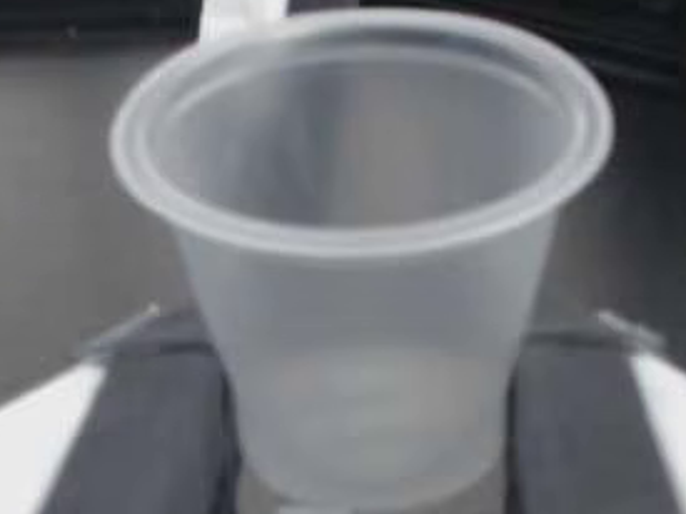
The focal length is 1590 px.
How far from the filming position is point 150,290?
1.643 feet

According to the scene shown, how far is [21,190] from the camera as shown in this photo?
572 mm

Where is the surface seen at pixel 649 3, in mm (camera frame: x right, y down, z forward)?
(47, -39, 244)

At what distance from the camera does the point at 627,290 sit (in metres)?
0.474

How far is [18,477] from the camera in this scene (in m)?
0.081

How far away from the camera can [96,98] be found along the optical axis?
2.096 feet

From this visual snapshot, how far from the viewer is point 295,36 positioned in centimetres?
11.2

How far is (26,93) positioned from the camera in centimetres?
65.1

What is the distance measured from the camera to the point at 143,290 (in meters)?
0.501

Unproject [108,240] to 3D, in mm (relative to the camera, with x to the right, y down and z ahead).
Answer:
(-78, -5, 533)

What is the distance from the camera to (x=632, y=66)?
0.249 metres
